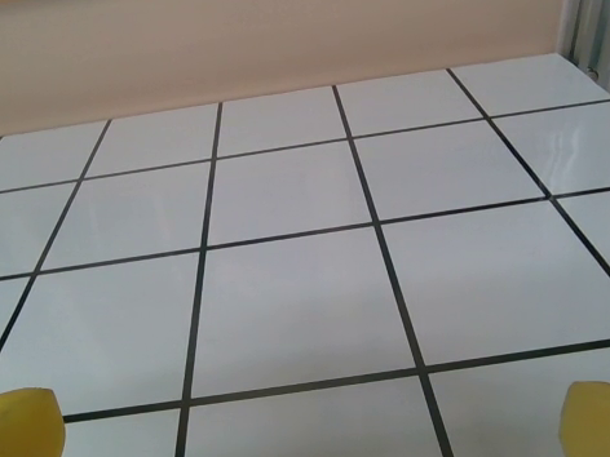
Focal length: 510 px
- What's the z-distance of point <536, 141> from the camera?
- 33.7 cm
- What's the depth to point <464, 453>?
- 18.3 cm
- Give me the direct distance from point <536, 141> to point <306, 83>.
- 21.7 cm
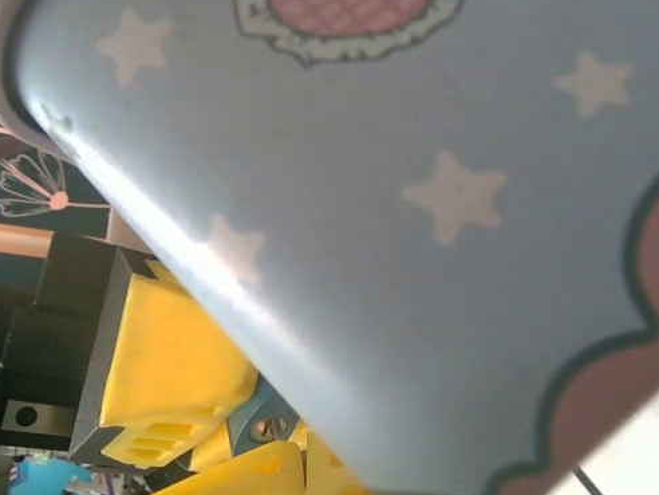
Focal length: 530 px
- What's the z-distance of point <11, 222> from the camera?
- 67.0 cm
- What's the depth to point <260, 234>?
- 5.1 cm
- Give me the direct distance from point <260, 234> to point <168, 372>.
- 6.7 cm
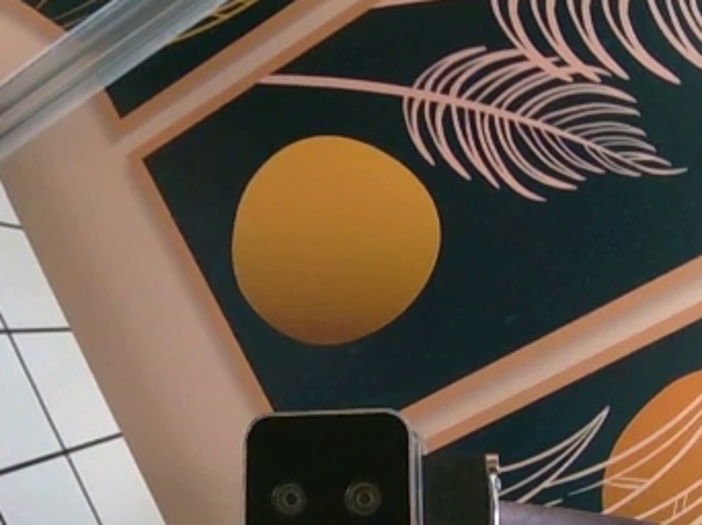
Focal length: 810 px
- What's the z-distance of point <526, 212> from the camera?
- 67.1 cm
- What's the depth to point <56, 487>?
- 53.1 cm
- Give me the direct distance from point <526, 212> to point <56, 487>.
- 41.6 cm
